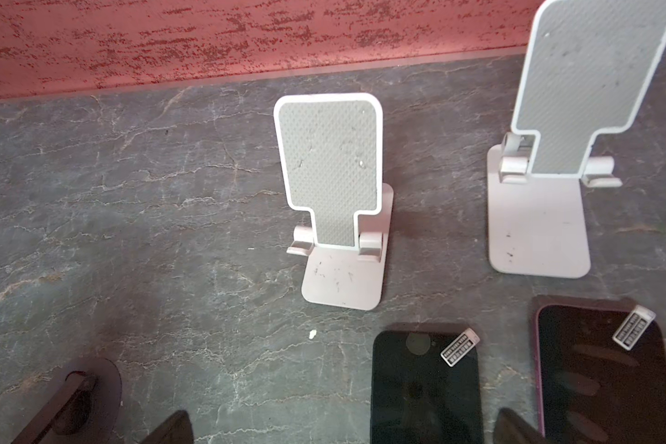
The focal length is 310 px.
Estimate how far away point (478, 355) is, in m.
0.220
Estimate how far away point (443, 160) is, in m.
0.285
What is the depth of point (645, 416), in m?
0.182
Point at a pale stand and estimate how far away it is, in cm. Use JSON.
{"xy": [332, 177], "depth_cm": 19.8}
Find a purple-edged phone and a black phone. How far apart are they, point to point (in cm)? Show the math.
Purple-edged phone: pixel (607, 415), depth ≈ 18.6 cm
Black phone: pixel (422, 439), depth ≈ 20.1 cm
Difference across the image ≈ 11.0 cm
Depth difference = 20.1 − 18.6 = 1.5 cm
Total distance = √(difference across the image² + depth difference²) = √(11.0² + 1.5²) = 11.1 cm
